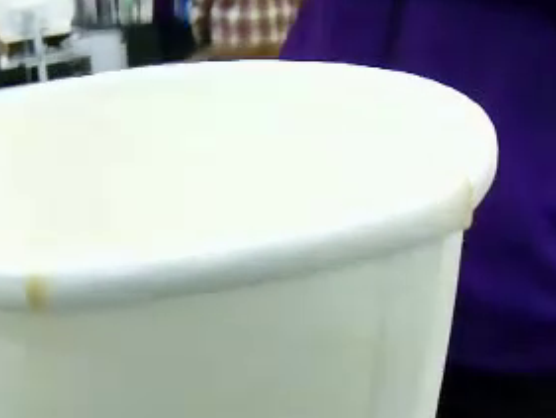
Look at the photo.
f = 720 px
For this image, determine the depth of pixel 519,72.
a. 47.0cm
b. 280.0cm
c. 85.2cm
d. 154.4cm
a
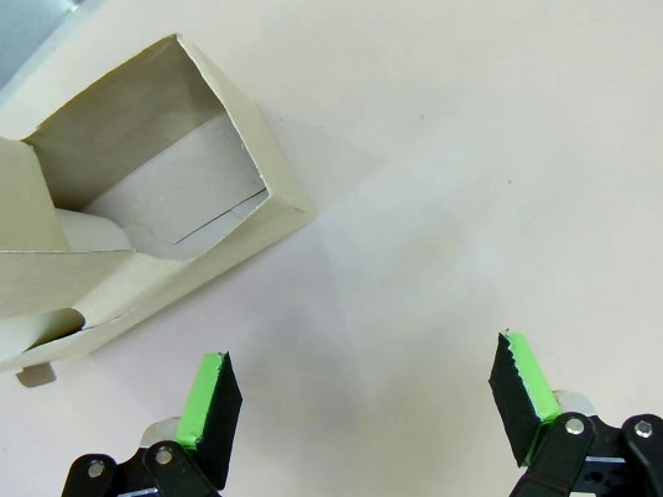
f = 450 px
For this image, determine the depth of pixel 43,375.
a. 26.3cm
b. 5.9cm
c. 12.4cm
a
